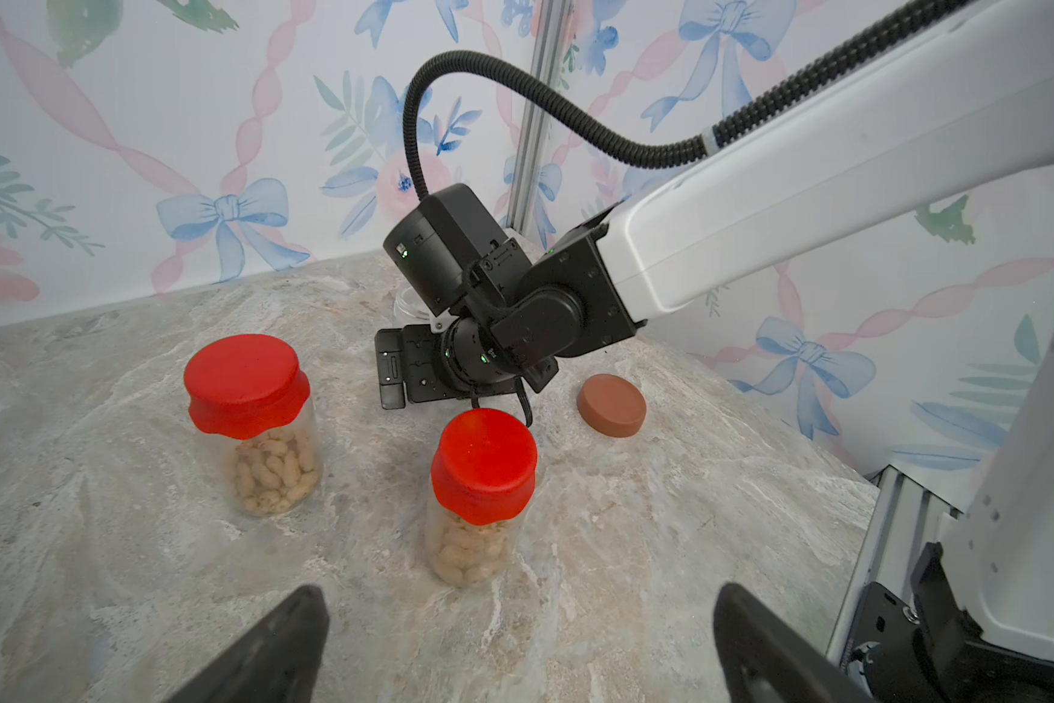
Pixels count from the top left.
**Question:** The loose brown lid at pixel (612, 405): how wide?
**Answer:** 7.9 cm

